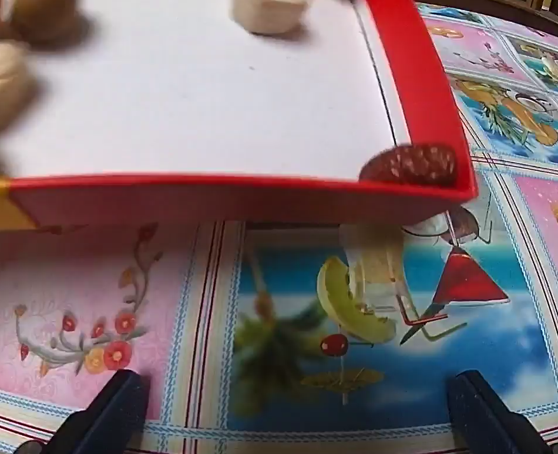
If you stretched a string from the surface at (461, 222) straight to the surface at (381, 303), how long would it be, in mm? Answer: around 61 millimeters
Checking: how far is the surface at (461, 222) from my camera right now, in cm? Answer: around 15.1 centimeters
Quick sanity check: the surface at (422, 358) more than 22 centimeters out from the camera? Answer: no
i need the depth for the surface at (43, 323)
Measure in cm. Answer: around 12.4 centimeters
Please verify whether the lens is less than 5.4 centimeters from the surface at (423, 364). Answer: no
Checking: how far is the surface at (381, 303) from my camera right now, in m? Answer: around 0.126 meters
